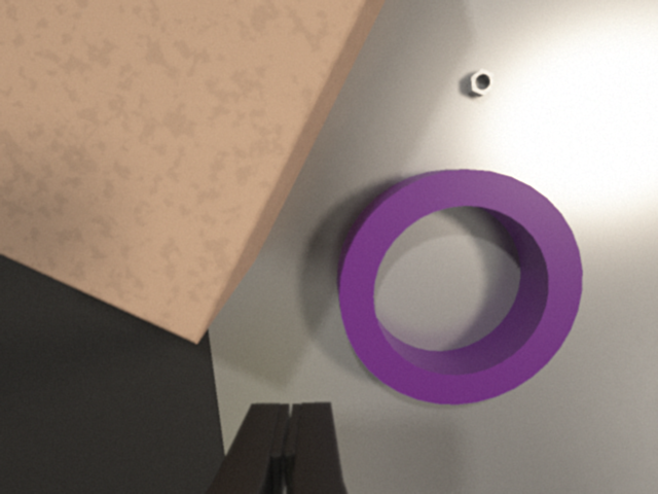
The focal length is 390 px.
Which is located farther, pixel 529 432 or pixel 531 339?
pixel 529 432

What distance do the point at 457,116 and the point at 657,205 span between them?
10.8 cm

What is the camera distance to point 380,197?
0.568 feet

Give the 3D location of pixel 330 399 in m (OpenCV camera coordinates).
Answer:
(0.001, 0.079, 0.202)

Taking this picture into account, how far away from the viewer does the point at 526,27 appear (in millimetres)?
170

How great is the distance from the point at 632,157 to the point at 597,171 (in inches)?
0.67

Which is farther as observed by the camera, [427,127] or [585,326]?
[585,326]

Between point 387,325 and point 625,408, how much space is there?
0.14 metres

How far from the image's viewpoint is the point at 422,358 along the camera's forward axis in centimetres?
18.6

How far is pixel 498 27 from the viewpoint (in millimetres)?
170

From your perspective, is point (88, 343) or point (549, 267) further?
point (88, 343)

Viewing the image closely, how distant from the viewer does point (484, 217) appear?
0.609ft

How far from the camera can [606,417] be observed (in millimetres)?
208

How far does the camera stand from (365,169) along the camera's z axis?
18.0 cm

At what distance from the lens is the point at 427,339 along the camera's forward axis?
197 mm

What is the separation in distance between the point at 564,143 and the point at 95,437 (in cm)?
27.5

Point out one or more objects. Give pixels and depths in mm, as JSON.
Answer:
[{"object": "nut", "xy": [487, 79], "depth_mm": 171}]

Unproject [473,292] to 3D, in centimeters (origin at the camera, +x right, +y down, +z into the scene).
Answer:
(7.2, 2.3, 19.3)
